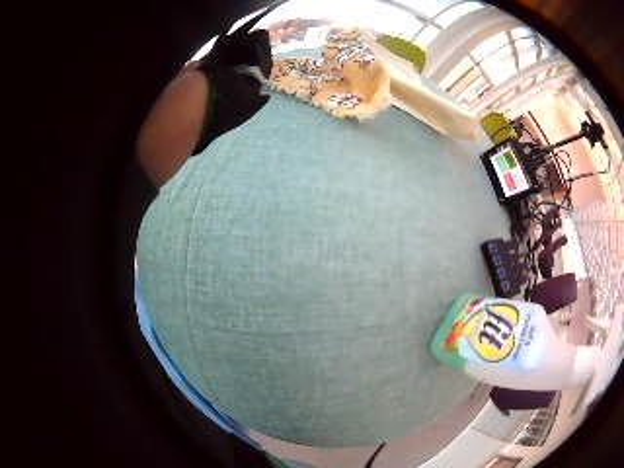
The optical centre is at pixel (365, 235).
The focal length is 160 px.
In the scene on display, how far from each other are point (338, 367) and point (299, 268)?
0.096 metres

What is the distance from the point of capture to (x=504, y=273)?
166 mm

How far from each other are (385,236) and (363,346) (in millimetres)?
103

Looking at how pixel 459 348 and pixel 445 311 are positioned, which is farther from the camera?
pixel 445 311

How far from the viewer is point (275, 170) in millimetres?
125

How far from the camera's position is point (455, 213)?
0.191 meters

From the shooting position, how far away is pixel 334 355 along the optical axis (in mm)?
110

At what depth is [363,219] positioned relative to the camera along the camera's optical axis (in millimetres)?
145

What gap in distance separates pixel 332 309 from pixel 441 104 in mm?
299

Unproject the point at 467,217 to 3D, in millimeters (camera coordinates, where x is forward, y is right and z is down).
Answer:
(201, 147, -27)

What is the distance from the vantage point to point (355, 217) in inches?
5.62

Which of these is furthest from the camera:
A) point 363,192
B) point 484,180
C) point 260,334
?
point 484,180

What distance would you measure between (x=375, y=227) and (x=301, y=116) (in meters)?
0.162

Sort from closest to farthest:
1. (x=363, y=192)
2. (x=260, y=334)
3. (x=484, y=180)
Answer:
(x=260, y=334), (x=363, y=192), (x=484, y=180)

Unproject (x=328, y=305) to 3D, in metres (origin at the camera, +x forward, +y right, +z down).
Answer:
(0.119, -0.030, 0.056)

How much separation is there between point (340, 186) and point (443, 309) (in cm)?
17.0

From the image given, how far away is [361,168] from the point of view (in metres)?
0.156

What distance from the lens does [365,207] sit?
0.148 meters

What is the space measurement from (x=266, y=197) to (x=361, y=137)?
5.00 inches

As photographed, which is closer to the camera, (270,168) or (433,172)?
(270,168)

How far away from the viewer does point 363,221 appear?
0.473 feet

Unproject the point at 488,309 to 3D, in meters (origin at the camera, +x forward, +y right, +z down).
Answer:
(0.117, 0.122, 0.073)
